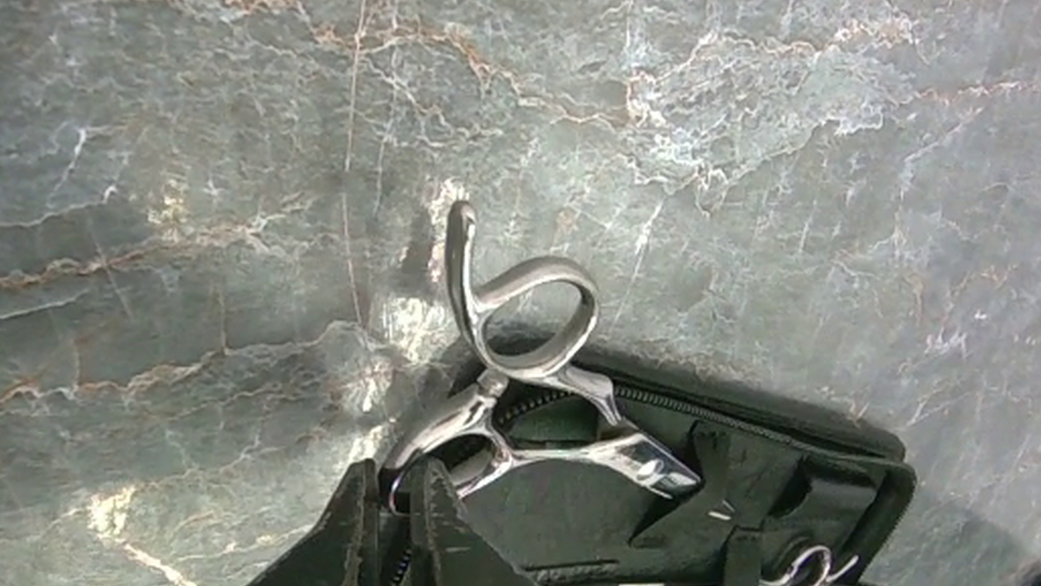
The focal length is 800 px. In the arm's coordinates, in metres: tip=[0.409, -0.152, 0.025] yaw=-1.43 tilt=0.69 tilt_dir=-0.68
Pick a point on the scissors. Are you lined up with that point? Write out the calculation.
Scissors: pixel (623, 449)
Spot straight below the gripper: (359, 446)
Offset right in the image: about 0.064 m
Offset up in the image: about -0.013 m
Image right, in the arm's axes = (cos(yaw), sin(yaw)) = (cos(-1.43), sin(-1.43)) = (0.140, -0.990)
Image up, in the arm's axes = (-sin(yaw), cos(yaw)) = (0.990, 0.140)
Move = offset right * image right + offset up * image up = 0.064 * (0.140, -0.990) + (-0.013) * (0.990, 0.140) = (-0.004, -0.065) m
New position = tip + move = (0.409, -0.152) + (-0.004, -0.065) = (0.405, -0.217) m
Distance to move = sqrt((-0.004)^2 + (-0.065)^2) = 0.065 m
Lined up (within 0.02 m)? 0.065 >= 0.02, so no
